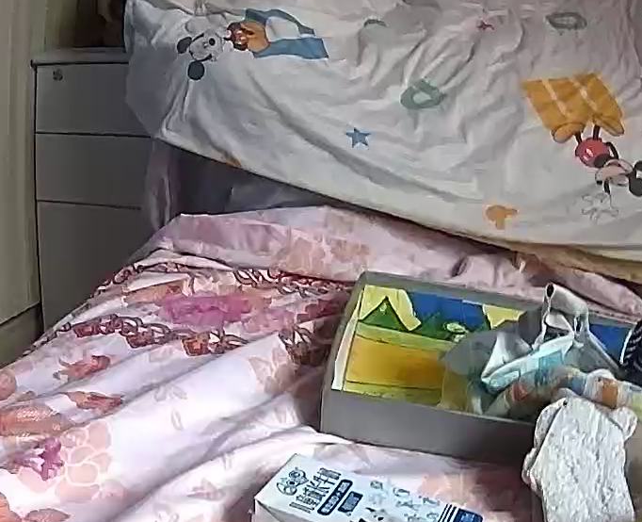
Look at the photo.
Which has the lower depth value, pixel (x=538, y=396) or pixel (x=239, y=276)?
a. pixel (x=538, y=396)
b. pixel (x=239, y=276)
a
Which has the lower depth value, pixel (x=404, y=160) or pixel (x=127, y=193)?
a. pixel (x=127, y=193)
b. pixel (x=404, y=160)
b
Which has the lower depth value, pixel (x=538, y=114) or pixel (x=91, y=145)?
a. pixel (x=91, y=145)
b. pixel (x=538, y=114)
b
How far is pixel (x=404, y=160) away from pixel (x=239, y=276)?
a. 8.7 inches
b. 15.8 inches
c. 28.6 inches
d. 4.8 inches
a
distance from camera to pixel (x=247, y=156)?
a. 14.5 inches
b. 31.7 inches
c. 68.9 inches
b
